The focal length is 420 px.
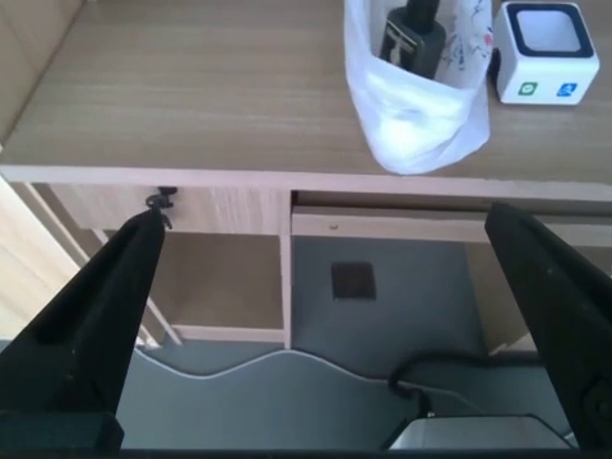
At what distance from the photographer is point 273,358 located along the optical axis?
3.482ft

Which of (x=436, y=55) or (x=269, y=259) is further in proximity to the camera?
(x=269, y=259)

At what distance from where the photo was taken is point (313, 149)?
0.471 m

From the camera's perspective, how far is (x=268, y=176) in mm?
453

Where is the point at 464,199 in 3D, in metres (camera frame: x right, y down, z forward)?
(0.197, -0.037, 0.539)

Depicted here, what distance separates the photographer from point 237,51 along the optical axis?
569 mm

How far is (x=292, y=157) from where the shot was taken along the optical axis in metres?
0.462

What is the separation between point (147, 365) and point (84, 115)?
739mm

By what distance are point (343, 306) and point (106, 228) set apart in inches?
28.55

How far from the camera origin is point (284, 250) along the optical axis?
2.136 feet

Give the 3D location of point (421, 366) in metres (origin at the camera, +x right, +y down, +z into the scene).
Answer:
(0.287, 0.345, 1.069)

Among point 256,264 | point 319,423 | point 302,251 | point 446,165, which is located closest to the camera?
point 446,165

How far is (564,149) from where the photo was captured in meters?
0.487

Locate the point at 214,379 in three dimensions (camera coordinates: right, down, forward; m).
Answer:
(-0.226, 0.370, 1.024)

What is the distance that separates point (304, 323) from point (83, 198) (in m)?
0.725

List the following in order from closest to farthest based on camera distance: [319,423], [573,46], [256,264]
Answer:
[573,46] < [319,423] < [256,264]

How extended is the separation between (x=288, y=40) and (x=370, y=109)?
0.249 m

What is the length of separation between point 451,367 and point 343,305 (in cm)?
31.0

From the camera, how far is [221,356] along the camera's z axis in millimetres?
1059

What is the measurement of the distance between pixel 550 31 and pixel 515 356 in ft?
2.765

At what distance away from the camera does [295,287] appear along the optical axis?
1.189 m

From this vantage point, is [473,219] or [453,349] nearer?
[473,219]

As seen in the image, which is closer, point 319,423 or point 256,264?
point 319,423
